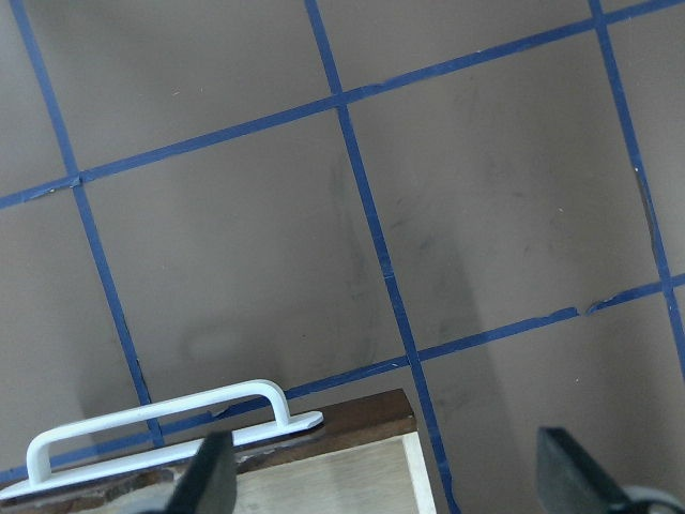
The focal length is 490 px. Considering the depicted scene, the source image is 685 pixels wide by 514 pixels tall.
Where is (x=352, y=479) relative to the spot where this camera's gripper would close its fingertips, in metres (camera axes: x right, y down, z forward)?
(-0.008, 0.094, 0.179)

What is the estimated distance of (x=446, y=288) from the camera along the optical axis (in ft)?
1.467

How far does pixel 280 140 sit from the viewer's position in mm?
437

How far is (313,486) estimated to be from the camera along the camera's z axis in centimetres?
33.9

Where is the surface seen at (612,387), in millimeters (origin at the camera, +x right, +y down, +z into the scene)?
(243, 123, 454)

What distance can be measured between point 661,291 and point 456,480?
25.6 centimetres

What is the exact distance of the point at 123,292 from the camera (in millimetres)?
445

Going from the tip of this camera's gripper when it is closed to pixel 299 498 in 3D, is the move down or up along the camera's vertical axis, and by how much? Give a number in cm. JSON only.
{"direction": "down", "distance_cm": 10.8}

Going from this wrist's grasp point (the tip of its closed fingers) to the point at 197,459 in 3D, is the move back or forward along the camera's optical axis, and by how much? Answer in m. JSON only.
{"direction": "back", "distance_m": 0.034}

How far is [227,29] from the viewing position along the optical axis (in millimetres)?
430

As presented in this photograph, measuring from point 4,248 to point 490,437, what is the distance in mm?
473

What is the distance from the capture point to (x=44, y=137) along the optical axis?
0.435m

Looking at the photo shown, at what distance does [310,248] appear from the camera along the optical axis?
1.455 feet

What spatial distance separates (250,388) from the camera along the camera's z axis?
309 mm

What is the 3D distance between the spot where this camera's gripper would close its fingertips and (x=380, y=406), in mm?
163

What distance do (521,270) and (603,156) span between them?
0.124 meters

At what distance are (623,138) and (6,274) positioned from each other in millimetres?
565

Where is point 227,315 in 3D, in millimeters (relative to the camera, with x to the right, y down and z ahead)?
(-109, 56, 447)

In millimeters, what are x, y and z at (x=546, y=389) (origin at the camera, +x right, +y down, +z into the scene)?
(182, 124, 454)

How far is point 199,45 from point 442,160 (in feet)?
0.771

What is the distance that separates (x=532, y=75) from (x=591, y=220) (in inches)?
5.47

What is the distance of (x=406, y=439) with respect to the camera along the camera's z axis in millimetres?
284
